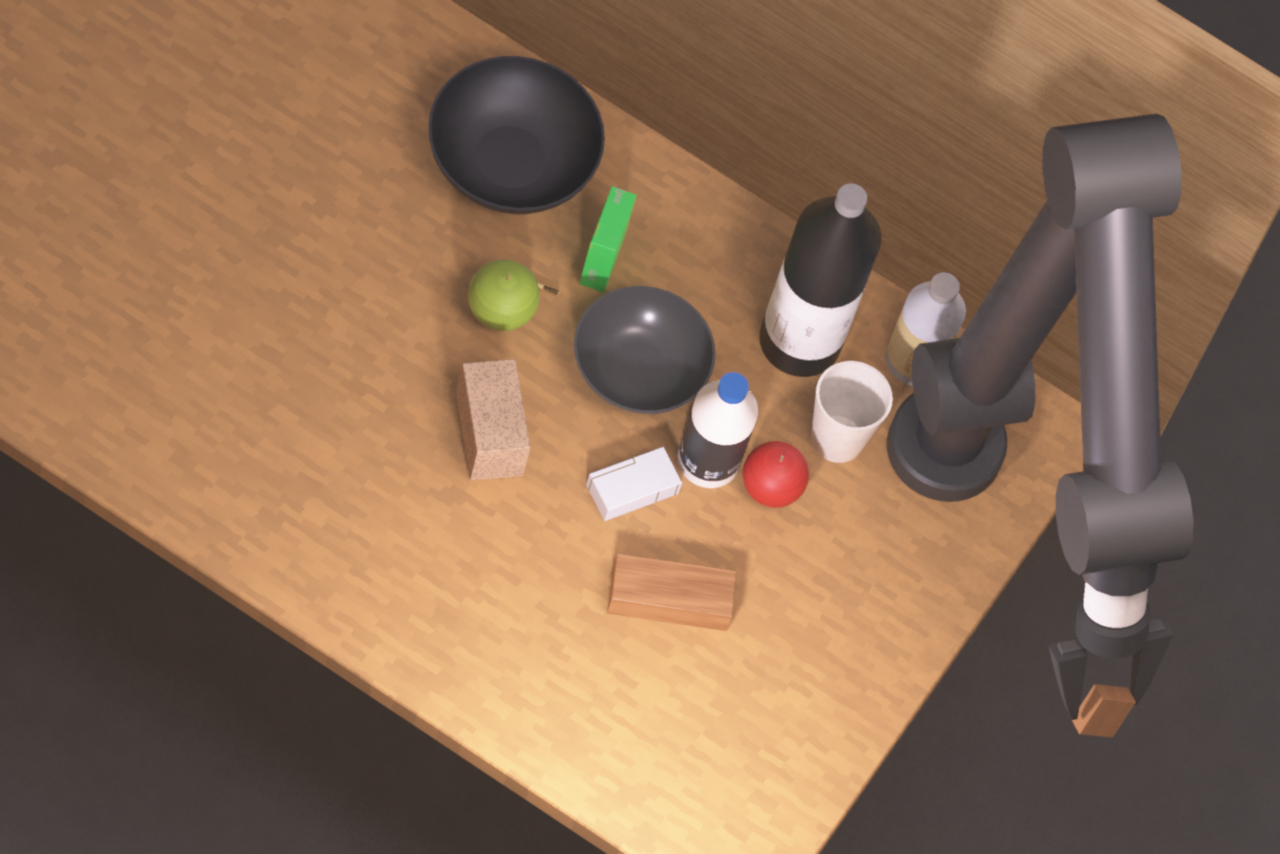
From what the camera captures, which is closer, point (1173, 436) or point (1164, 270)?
point (1164, 270)

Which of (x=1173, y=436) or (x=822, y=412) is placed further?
(x=1173, y=436)

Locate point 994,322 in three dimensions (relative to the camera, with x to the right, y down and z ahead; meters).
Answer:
(0.346, -0.102, 4.887)

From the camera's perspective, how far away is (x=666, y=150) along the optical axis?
5.36 meters

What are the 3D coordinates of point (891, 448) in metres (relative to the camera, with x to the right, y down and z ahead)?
(0.261, 0.022, 5.207)

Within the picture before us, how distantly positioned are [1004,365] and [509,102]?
693 millimetres

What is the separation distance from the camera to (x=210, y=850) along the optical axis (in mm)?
5727

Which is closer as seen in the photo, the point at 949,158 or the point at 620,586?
the point at 620,586

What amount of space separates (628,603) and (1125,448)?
2.243 feet

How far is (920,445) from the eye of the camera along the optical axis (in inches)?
204.54

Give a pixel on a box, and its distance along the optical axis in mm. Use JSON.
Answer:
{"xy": [607, 239], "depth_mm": 5190}

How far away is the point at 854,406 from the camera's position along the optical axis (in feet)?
17.11

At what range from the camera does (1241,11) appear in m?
6.43

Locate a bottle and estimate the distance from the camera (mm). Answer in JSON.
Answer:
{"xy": [718, 431], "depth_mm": 5075}

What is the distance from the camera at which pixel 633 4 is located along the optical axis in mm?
5849

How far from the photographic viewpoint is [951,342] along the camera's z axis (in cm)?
508.2

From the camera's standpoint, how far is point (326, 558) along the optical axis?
5087 millimetres

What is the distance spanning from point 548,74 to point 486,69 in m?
0.07

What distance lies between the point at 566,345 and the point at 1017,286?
62.0 cm
